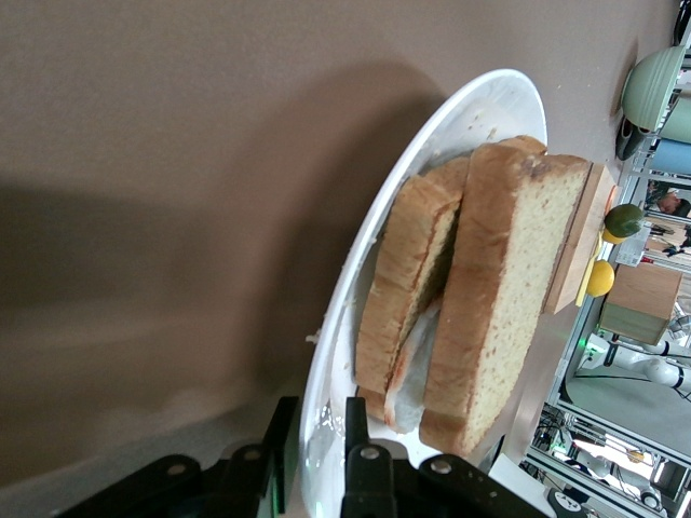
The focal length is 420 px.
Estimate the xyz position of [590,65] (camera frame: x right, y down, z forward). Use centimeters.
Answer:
(23.9, -19.7, 41.1)

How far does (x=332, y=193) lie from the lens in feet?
0.498

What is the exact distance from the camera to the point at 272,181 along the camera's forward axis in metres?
0.128

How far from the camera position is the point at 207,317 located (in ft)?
0.404

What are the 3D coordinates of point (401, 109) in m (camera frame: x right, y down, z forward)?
(0.021, -0.063, 0.171)

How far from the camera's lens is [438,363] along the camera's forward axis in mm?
162

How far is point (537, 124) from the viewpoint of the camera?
0.684ft

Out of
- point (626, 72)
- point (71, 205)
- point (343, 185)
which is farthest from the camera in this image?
point (626, 72)

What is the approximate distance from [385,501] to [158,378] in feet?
0.226

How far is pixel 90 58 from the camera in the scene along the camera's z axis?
80 millimetres

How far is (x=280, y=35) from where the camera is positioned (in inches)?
4.47

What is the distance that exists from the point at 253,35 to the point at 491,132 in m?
0.121

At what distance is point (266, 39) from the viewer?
11.0cm

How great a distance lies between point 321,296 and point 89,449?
0.088m

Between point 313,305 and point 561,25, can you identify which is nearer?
point 313,305

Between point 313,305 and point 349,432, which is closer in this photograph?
point 349,432

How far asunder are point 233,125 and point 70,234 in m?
0.047
